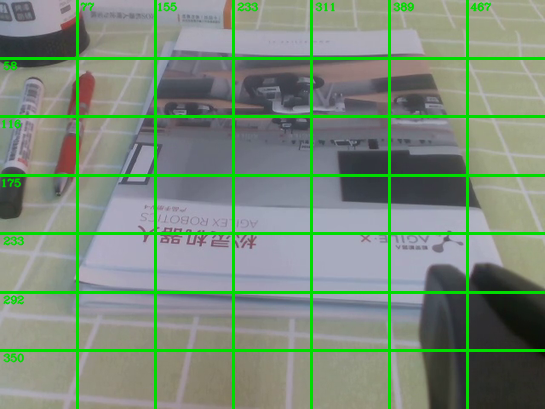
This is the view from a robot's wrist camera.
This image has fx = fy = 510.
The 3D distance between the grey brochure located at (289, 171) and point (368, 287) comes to 0.096 m.
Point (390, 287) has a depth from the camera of 0.257 m.
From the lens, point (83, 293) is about 0.255 m away.
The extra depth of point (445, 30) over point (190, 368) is 0.250 m.
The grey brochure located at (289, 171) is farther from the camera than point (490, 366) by 0.251 m.
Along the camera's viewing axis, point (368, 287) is 0.257 m out.
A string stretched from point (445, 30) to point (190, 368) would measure 0.400 m.
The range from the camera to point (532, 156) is 0.354 m.
